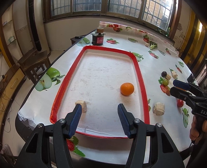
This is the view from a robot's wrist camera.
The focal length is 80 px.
**Tell me how far it is between the orange located at (127, 88) and the cork lid located at (100, 30). (Unit: inches) Leave out the unit.**
11.7

**need distance the beige cylinder block located at (159, 108) to the wooden stool located at (35, 63)
(Unit: inches) Leave out the unit.**
44.0

**Let me know the depth of the orange located at (127, 88). (Unit: inches) Leave out the unit.**
7.2

**What's the as-the-crow-flies distance from the red-rimmed tray located at (140, 77) to the point at (102, 153)? (Unit: inches) Leave out the unit.**
8.7

**distance camera the cork lid located at (100, 30)
(Unit: inches) Leave out the unit.**
12.2

**Now determine: the wooden stool located at (35, 63) or the beige cylinder block located at (159, 108), which is farther from the camera?**
wooden stool

**Along the viewing direction, how far away is the red-rimmed tray located at (140, 77)? (Unit: inches) Leave out the unit.**
8.6

**Depth to the point at (102, 153), please. (Unit: inches) Leave out the unit.**
4.4

